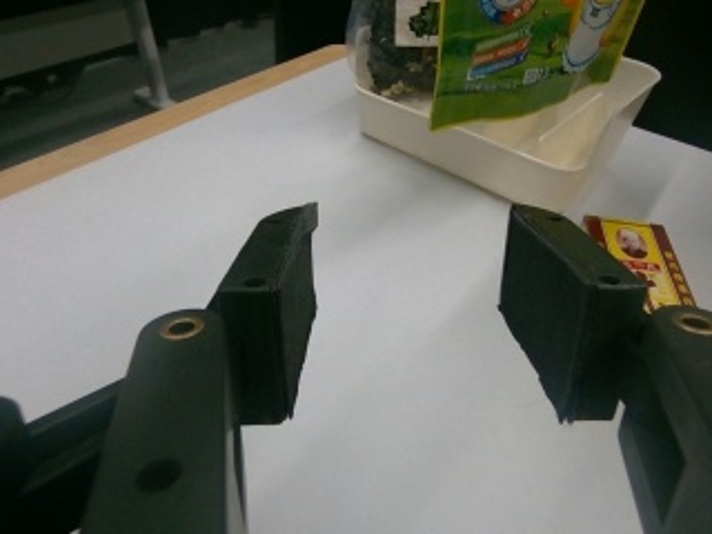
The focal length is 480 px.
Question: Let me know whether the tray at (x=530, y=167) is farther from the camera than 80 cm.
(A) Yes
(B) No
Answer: B

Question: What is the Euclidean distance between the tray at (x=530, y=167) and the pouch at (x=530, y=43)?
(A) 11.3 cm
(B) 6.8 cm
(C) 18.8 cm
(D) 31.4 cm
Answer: A

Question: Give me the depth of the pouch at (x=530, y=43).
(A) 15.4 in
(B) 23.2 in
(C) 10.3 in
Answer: C

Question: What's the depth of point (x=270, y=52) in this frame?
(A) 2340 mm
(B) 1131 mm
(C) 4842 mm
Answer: A

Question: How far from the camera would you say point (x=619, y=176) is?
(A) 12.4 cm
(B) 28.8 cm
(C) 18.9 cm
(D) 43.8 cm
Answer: D

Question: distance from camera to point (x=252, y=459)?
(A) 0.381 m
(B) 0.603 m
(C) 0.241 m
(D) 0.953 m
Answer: C

